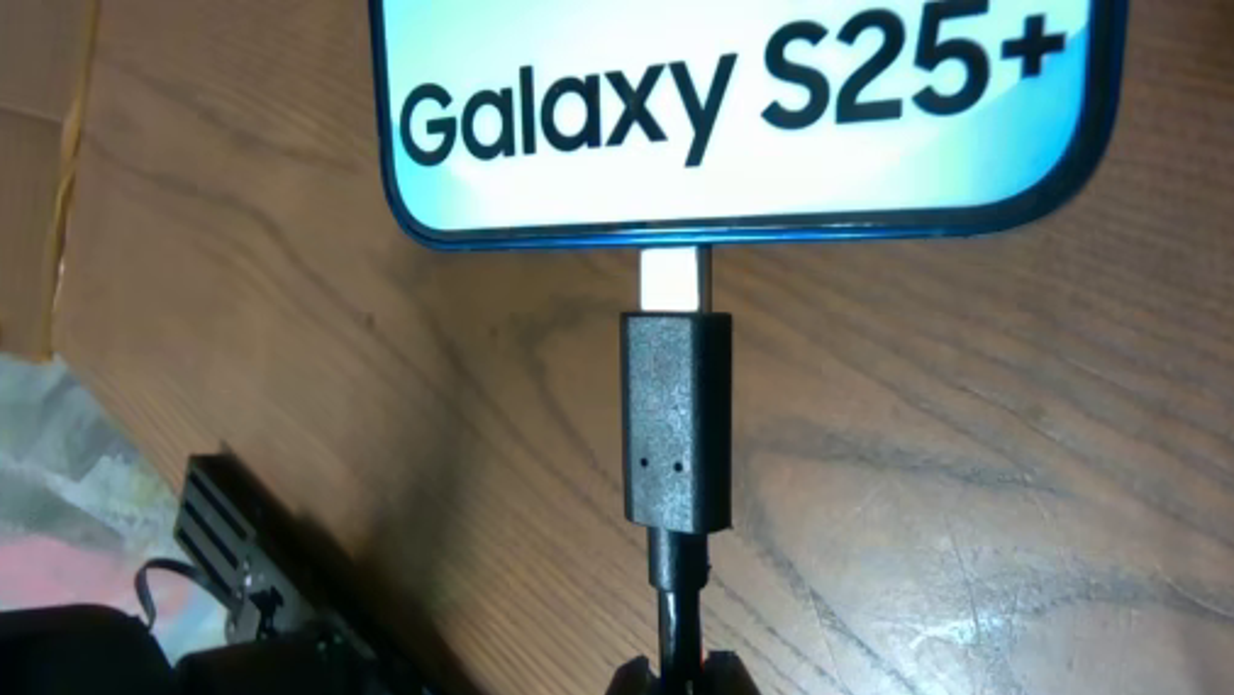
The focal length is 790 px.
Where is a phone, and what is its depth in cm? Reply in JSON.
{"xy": [603, 123], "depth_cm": 7.5}
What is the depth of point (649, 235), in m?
0.077
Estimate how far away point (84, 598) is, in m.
0.858
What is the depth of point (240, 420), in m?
0.487
